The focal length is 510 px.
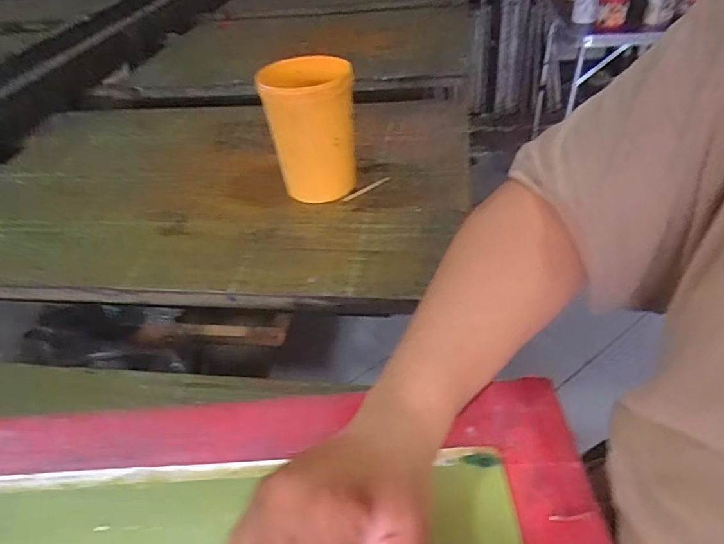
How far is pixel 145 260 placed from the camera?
0.469 m

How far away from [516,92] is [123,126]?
1.913m

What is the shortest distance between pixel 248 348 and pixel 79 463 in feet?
3.076

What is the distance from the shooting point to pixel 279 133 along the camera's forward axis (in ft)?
1.575

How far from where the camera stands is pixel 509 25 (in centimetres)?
209.9

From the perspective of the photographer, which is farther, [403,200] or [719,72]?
[403,200]

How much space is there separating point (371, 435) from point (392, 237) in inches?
10.40

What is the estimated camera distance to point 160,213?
0.535 m

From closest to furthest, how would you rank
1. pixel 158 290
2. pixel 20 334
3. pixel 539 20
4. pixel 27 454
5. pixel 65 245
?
1. pixel 27 454
2. pixel 158 290
3. pixel 65 245
4. pixel 20 334
5. pixel 539 20

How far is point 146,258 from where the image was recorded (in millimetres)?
471

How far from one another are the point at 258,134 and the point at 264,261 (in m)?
0.266

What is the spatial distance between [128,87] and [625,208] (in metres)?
0.880

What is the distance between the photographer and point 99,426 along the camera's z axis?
305 mm

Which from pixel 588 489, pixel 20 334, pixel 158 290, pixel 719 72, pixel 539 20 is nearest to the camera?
pixel 719 72

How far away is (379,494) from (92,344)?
3.563 ft

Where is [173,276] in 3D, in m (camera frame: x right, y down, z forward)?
(-0.168, 0.004, 0.451)

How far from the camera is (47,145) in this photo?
0.788m

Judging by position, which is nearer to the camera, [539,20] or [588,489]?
[588,489]

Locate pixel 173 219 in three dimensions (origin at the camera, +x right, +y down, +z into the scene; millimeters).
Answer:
(-195, -54, 525)

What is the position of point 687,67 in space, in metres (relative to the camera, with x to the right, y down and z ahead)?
(0.141, -0.089, 0.219)

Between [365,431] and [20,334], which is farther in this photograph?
[20,334]

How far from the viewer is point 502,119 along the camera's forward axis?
234.3 cm

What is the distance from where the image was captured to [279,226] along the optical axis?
1.633ft
